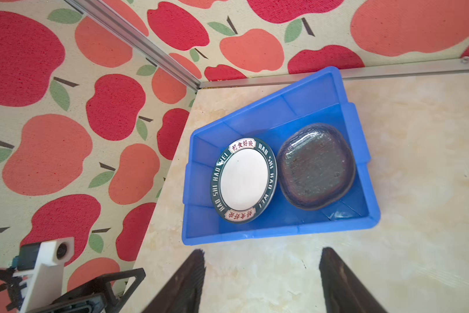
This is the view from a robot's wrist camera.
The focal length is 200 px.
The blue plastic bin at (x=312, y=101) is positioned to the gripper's right.
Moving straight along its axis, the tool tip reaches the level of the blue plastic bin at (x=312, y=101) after 331 millimeters.
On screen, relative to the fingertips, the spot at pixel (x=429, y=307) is lower.
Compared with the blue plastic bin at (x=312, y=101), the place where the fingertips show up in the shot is lower.
